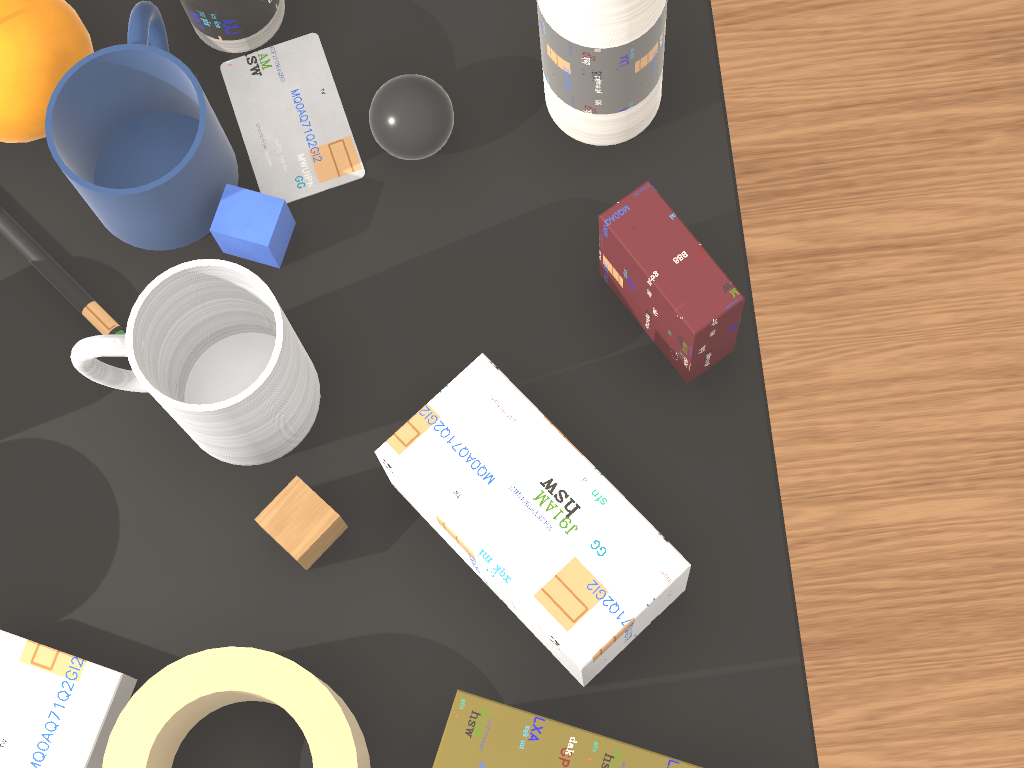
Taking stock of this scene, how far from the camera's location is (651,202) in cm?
85.7

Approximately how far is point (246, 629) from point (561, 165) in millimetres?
281

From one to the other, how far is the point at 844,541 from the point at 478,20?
98.5 centimetres

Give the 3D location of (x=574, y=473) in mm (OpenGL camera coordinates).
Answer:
(28, -40, -839)

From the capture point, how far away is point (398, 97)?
0.93 metres

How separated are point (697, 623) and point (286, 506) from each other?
203 millimetres

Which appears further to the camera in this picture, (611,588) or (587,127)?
(587,127)

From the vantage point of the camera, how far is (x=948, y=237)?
1.91m

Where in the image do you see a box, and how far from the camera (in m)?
(669,282), 0.847 m

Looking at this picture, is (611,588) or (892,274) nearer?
(611,588)

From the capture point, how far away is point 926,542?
1.83 metres

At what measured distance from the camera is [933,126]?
1.94 metres

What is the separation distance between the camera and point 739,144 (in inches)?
76.76

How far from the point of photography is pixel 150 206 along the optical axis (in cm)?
89.7

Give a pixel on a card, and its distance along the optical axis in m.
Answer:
[292, 119], 0.970 m

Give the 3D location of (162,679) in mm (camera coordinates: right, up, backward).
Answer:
(-158, -134, -851)

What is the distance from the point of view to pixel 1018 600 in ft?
5.95

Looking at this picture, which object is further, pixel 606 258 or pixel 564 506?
pixel 606 258

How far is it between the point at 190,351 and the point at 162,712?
0.18 m
